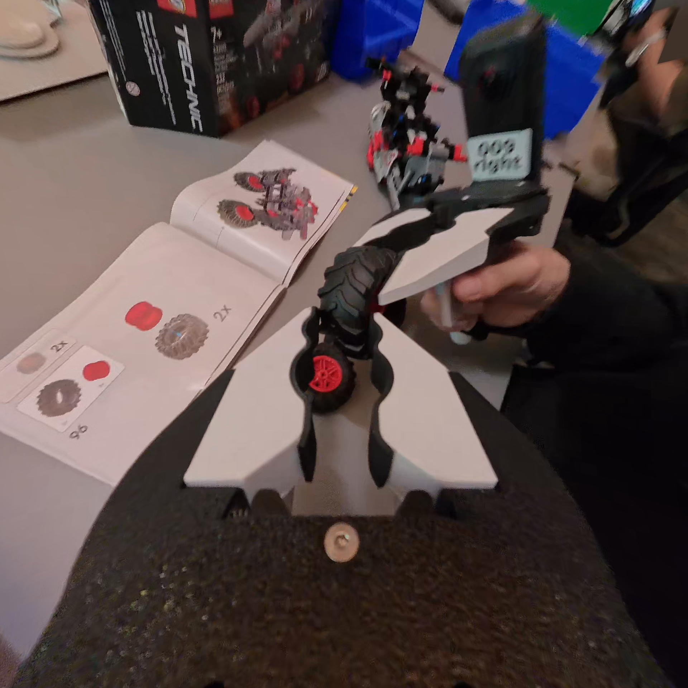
in the picture how much farther away the spot at (x=670, y=230) is than the spot at (x=368, y=369)
2011 mm
in the picture how much farther away the spot at (x=544, y=280) is than the spot at (x=441, y=512)
129 mm
in the picture how much farther away the spot at (x=228, y=292) is than the spot at (x=400, y=457)
186 mm
Could you work out the distance between the spot at (x=670, y=230) and the spot at (x=544, y=280)?
3327 mm
Work out how far the spot at (x=62, y=478) is from the camera's viewpoint.
181 mm
